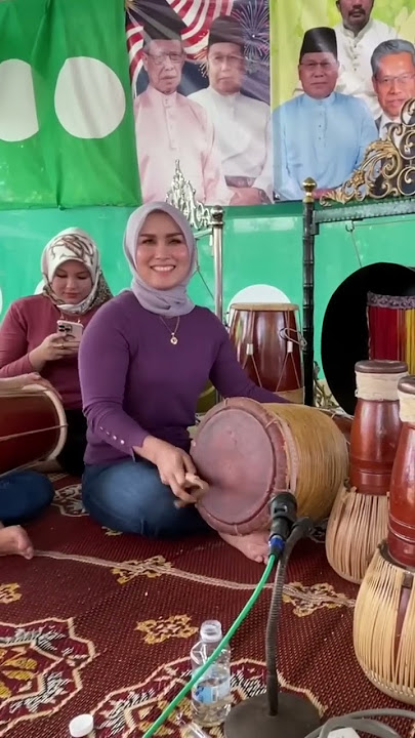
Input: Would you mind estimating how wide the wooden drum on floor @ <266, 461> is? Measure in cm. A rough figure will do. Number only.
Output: 34
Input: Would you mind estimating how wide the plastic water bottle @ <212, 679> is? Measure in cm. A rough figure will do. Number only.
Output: 7
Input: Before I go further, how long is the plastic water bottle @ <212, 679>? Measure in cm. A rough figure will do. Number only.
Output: 19
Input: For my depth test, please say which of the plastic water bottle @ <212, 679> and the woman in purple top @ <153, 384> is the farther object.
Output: woman in purple top
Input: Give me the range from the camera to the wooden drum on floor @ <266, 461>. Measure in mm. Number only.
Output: 2170
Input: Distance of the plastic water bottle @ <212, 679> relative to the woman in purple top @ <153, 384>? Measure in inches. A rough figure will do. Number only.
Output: 37
